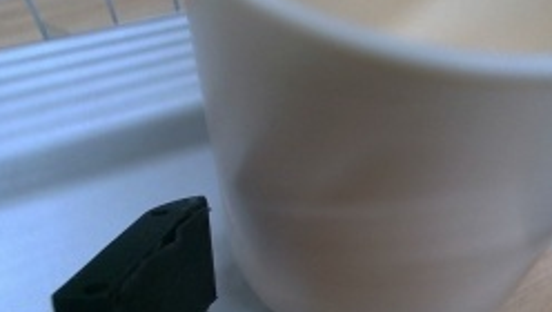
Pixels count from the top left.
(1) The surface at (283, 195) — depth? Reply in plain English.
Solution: Looks like 7.7 centimeters.
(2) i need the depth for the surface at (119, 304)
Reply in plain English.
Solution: 6.6 centimeters, roughly.
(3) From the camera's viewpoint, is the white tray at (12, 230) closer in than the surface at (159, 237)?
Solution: no
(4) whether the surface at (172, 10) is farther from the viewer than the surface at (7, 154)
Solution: yes
